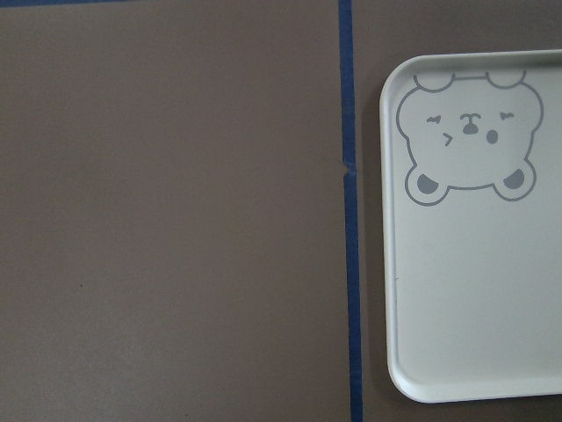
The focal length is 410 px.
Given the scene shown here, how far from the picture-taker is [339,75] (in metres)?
0.309

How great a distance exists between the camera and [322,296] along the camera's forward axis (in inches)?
12.79

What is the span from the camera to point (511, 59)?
0.305m

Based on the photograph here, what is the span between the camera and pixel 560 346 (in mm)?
329

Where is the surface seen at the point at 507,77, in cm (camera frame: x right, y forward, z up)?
(17.2, 31.0, 10.3)

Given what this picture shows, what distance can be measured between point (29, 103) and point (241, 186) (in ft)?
0.564

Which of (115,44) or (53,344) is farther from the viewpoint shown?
(53,344)

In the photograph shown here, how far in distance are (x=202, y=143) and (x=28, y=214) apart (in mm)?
146

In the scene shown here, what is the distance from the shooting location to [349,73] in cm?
30.9

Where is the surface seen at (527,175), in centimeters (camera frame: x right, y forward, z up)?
(19.1, 31.7, 2.9)

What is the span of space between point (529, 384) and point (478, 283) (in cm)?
9.4

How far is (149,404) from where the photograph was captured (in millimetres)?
332

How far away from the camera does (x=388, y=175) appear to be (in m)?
0.314

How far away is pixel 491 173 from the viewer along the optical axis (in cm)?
31.7

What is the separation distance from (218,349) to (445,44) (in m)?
0.295

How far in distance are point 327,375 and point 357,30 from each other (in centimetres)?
27.0

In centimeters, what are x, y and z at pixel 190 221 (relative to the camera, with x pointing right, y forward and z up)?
(-7.1, 31.8, -0.6)

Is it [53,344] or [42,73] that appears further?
[53,344]

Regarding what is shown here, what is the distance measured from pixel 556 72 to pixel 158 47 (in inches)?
11.88

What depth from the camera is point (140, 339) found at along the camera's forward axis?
1.072 ft
